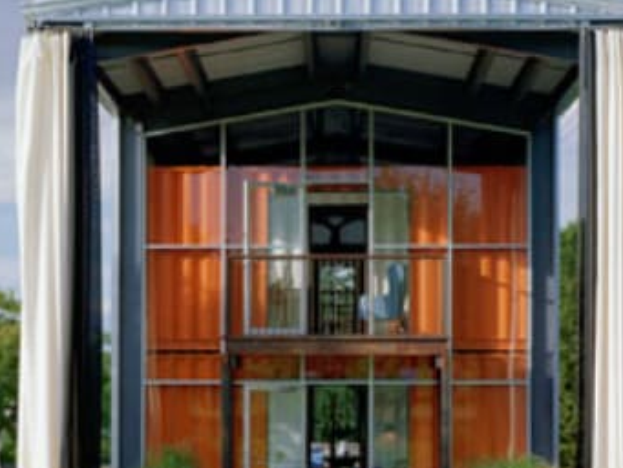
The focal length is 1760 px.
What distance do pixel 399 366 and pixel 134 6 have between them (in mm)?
7393

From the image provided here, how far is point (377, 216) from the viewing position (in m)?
23.0

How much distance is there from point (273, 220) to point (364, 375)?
2327mm

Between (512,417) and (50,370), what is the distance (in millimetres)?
7962

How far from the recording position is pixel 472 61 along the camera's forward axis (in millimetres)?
20853

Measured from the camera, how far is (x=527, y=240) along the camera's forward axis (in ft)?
75.1

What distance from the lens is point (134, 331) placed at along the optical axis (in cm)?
2210

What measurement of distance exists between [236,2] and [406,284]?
6453mm

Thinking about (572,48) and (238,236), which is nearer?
(572,48)

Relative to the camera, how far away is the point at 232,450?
2261cm

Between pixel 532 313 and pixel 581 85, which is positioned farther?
pixel 532 313

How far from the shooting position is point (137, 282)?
22381 mm

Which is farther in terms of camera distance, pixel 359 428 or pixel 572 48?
pixel 359 428

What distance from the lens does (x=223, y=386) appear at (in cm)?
2166

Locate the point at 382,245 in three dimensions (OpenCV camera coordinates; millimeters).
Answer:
(920, 154, 22977)

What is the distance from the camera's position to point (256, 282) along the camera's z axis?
22.7 metres

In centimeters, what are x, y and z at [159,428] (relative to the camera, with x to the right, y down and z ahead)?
(-194, 250, 2249)

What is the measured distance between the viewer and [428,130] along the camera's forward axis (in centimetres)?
2311

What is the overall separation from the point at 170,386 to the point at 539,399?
469cm

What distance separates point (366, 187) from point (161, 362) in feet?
11.5

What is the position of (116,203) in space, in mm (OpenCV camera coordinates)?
(-2484, -384, 22278)
